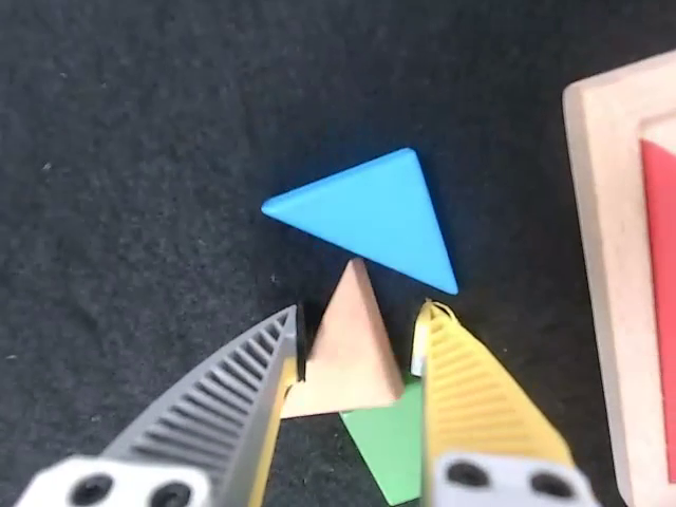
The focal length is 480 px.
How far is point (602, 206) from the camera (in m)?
0.10
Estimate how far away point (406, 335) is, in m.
0.12
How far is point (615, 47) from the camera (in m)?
0.09
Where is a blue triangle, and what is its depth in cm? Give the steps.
Pixel: (372, 208)
Opposite edges: (358, 253), (401, 149)
Size in pixels = sqrt((401 - 358)^2 + (253 - 149)^2) = 113 px
Physical size: about 2.2 cm
Distance = focal length * physical size / size in pixels = 480 * 2.2 / 113 = 9.3 cm
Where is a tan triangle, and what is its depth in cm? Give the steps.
Pixel: (353, 374)
Opposite edges: (317, 336), (399, 373)
Size in pixels = sqrt((399 - 317)^2 + (373 - 336)^2) = 90 px
Physical size: about 2.2 cm
Distance = focal length * physical size / size in pixels = 480 * 2.2 / 90 = 11.7 cm
